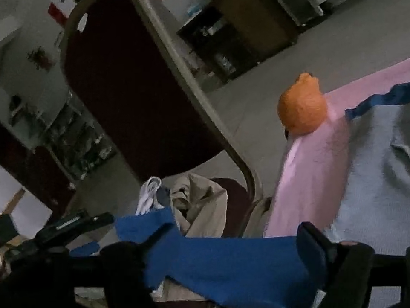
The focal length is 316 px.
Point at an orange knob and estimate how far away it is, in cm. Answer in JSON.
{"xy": [301, 109], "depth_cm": 55.9}
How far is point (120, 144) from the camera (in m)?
0.760
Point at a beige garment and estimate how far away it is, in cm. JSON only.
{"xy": [200, 200], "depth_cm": 55.8}
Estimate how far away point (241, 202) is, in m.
0.561
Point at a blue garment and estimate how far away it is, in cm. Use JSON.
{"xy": [229, 275], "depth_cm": 41.6}
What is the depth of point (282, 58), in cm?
219.6
